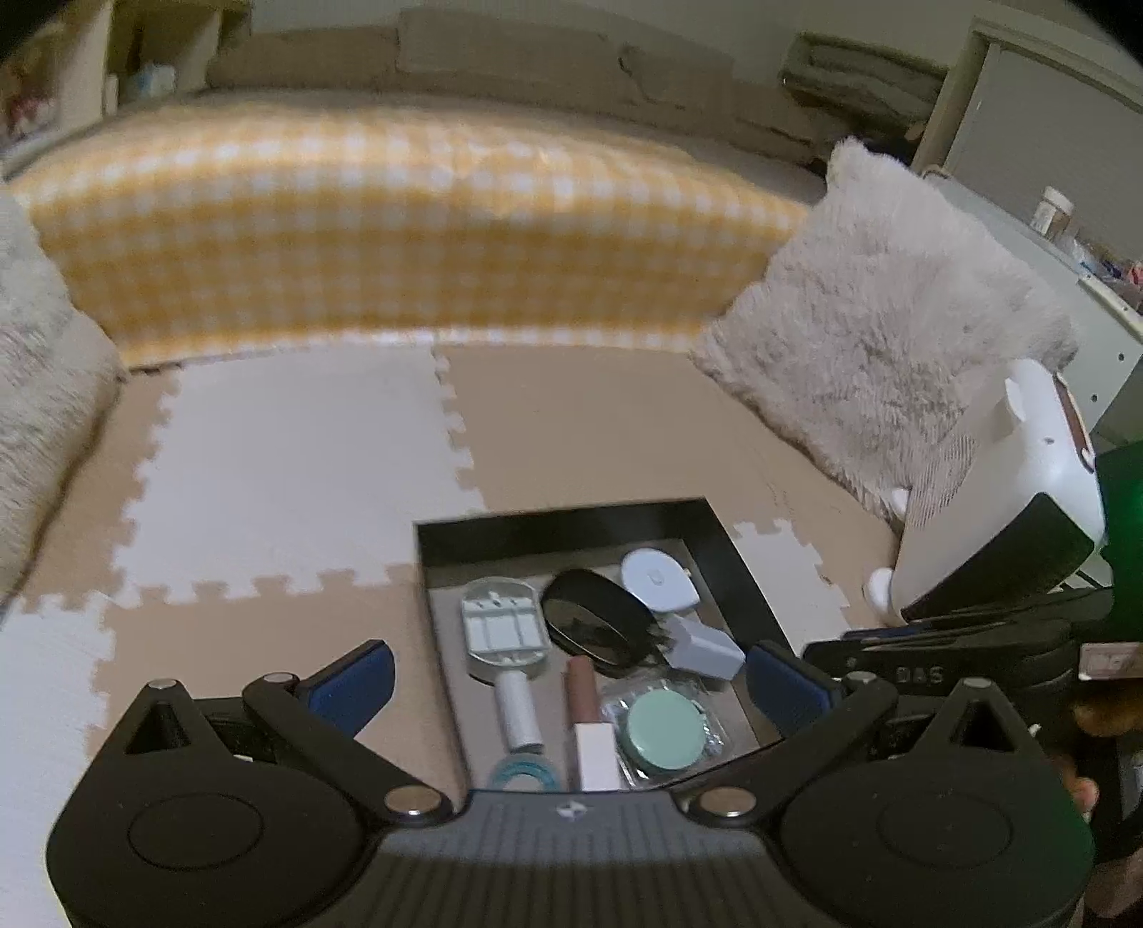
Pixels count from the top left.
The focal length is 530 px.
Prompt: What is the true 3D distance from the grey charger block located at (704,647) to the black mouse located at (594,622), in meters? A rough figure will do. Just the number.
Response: 0.07

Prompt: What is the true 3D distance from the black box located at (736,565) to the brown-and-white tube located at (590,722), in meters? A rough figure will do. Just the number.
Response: 0.14

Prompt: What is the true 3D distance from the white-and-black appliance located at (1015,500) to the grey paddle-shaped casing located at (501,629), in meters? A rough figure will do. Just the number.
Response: 0.36

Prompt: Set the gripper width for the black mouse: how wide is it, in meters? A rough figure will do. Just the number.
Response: 0.05

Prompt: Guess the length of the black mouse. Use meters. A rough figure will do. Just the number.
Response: 0.08

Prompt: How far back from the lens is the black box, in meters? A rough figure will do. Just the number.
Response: 0.34

